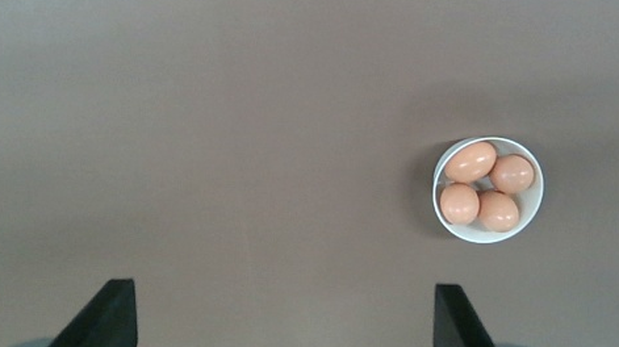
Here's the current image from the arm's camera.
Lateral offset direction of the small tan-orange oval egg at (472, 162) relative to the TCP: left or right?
Right.
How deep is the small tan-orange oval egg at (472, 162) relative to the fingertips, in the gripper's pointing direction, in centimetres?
37.0cm.
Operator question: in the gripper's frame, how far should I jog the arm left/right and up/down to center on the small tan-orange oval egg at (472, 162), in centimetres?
Right 17.3cm, down 4.0cm.
